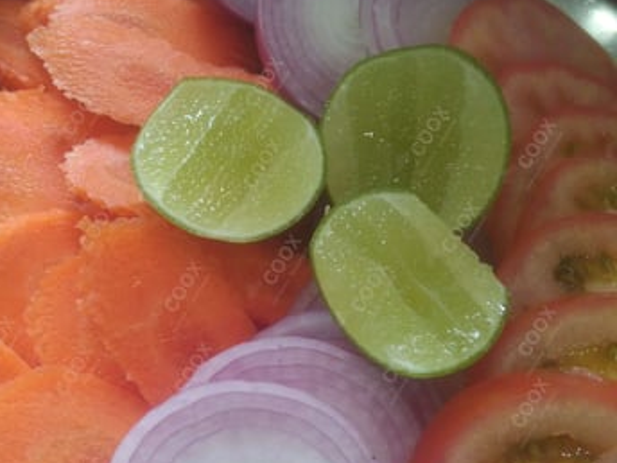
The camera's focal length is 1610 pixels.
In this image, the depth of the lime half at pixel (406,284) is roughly 344 millimetres.
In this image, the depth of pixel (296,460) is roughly 329 millimetres.
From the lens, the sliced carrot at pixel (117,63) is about 383 millimetres away.
